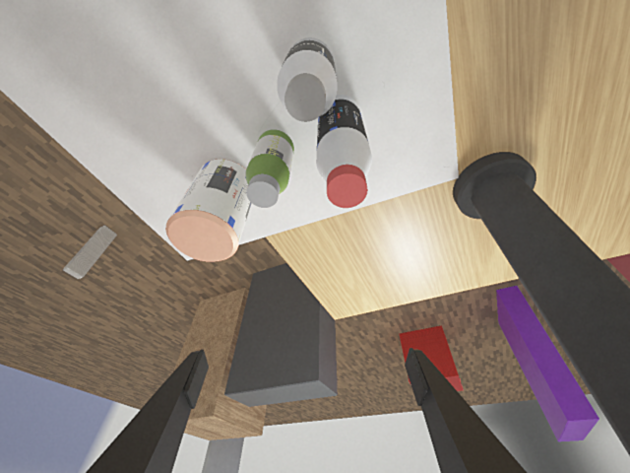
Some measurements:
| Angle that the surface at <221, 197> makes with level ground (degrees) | 90 degrees |
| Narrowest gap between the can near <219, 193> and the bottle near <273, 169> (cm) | 2.6 centimeters |
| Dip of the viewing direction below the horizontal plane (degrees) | 46 degrees |
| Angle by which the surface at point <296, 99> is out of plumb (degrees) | 90 degrees |
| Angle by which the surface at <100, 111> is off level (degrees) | 0 degrees |
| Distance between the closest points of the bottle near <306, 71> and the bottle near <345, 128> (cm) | 0.9 centimeters |
